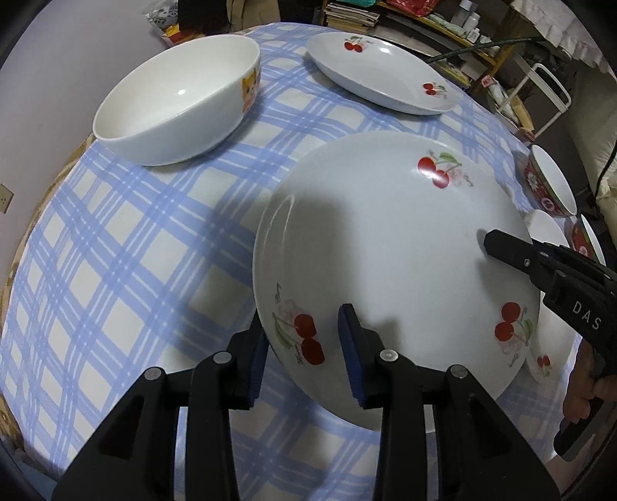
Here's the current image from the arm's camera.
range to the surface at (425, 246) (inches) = 6
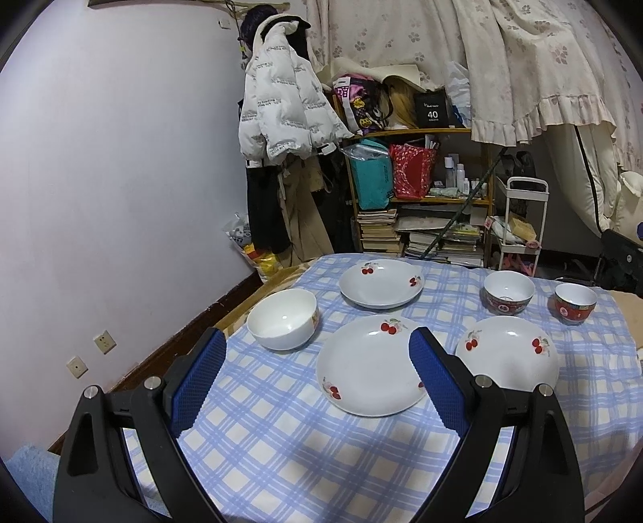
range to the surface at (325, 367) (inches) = 15
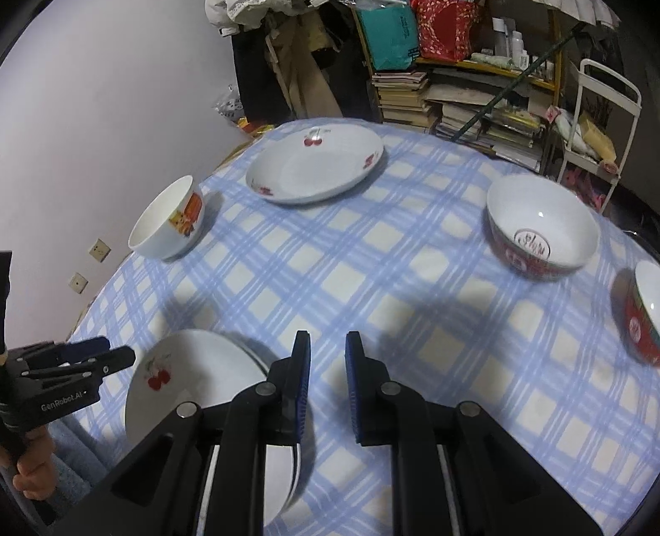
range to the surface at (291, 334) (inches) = 8
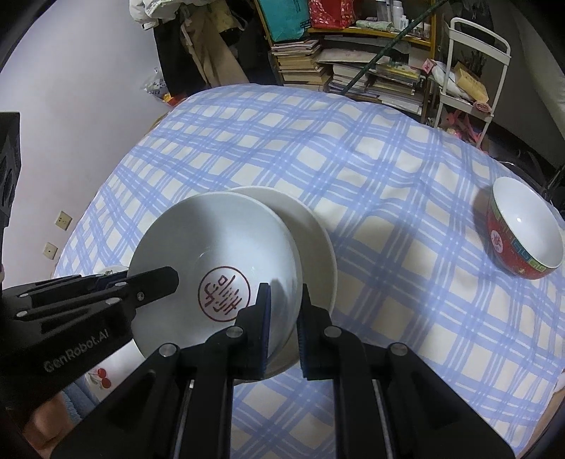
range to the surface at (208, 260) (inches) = 6
